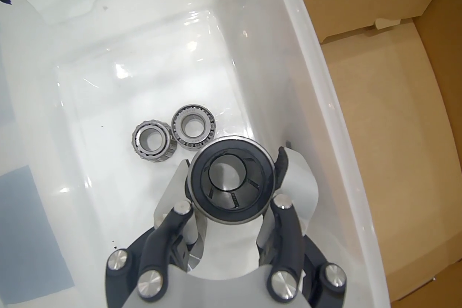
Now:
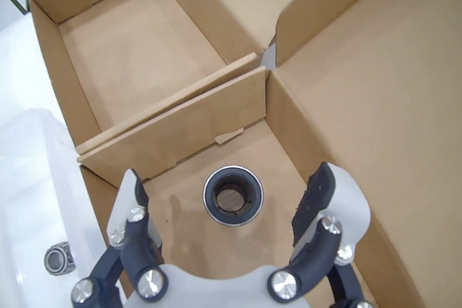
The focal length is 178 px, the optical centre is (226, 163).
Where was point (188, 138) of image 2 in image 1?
[357, 5]
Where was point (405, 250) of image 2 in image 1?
out of view
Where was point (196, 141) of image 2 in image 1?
[358, 15]
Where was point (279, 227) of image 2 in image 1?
[415, 141]
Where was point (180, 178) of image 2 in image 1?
hidden
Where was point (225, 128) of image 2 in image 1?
[389, 11]
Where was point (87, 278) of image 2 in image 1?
on the gripper
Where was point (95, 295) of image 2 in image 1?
on the gripper
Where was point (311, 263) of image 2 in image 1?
on the gripper
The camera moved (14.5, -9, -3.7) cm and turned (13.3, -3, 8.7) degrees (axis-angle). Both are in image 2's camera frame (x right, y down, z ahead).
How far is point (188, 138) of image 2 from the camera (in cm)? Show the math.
In image 1: (357, 5)
Lens distortion: too large to triangulate
Depth by eye ~ 19.8 cm
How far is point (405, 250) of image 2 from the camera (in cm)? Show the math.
In image 1: out of view, so can't triangulate
Depth by eye ~ 12.5 cm
